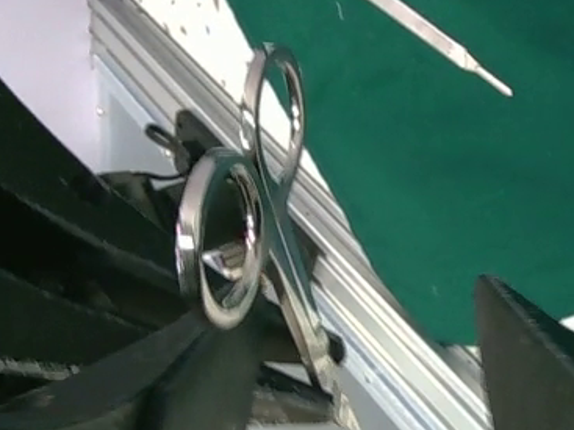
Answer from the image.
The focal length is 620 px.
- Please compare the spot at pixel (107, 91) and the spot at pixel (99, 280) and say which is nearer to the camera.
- The spot at pixel (99, 280)
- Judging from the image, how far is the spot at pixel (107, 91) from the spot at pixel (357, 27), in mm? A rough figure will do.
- About 425 mm
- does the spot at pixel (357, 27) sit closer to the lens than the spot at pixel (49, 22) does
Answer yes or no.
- Yes
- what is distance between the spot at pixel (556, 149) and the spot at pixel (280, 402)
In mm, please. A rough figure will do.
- About 188 mm
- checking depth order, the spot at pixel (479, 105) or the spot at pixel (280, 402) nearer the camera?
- The spot at pixel (280, 402)
